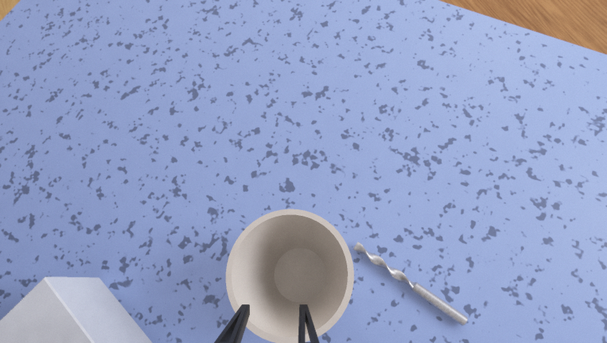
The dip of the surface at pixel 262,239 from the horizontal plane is 79 deg.
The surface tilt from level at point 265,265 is 74 deg.
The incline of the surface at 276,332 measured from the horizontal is 84 deg.
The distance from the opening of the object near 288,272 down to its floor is 5.4 centimetres.
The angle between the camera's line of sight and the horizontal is 71 deg.
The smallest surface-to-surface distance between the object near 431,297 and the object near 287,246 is 1.7 centimetres.
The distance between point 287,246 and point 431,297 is 9.3 centimetres.
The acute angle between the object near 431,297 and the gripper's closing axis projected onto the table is 36 deg.
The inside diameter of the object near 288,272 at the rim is 5.7 centimetres.
